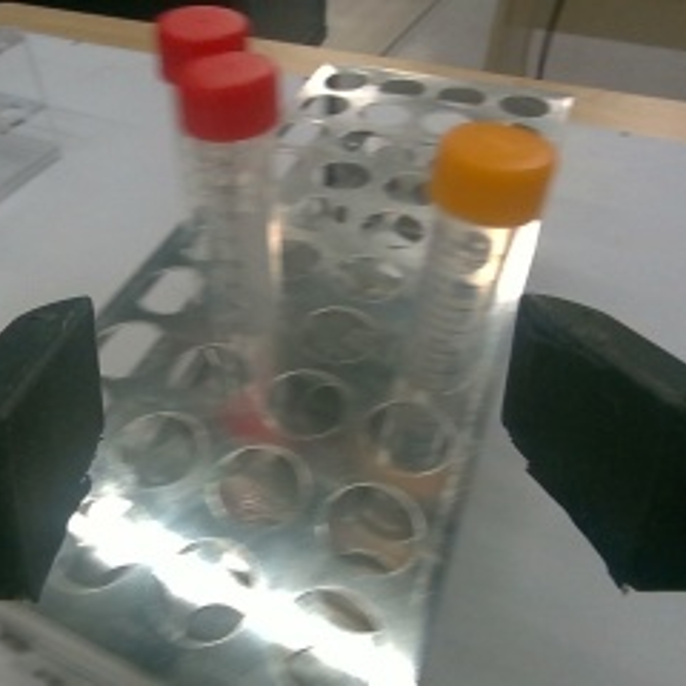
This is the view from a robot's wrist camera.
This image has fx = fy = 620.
1. In a left-right flipped copy of this picture, which side would the orange cap at column 493, row 170 be on relative to the red cap at column 227, row 81, right or left?
left
2. Reading across the image the way English is read, which one comes later, the orange cap at column 493, row 170 or the red cap at column 227, row 81?
the orange cap
